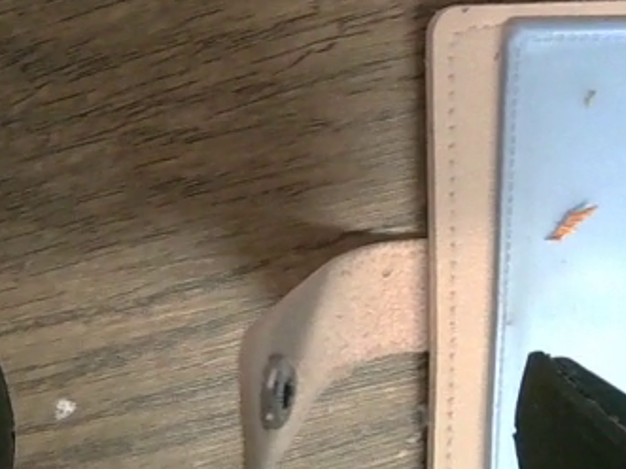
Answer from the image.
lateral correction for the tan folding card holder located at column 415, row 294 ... right
